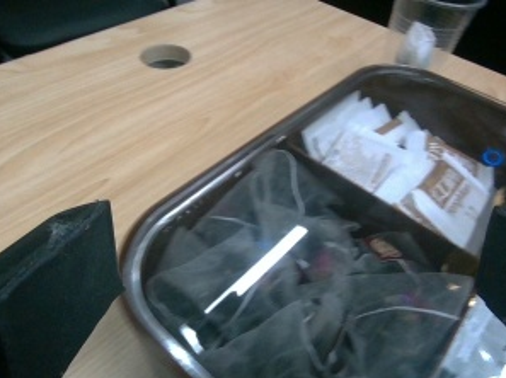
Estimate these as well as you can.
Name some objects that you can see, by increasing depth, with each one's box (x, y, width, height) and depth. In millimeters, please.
1. white sugar packet: [397, 153, 94, 101]; 221 mm
2. white sugar packet: [322, 129, 87, 63]; 238 mm
3. white sugar packet: [375, 111, 46, 35]; 268 mm

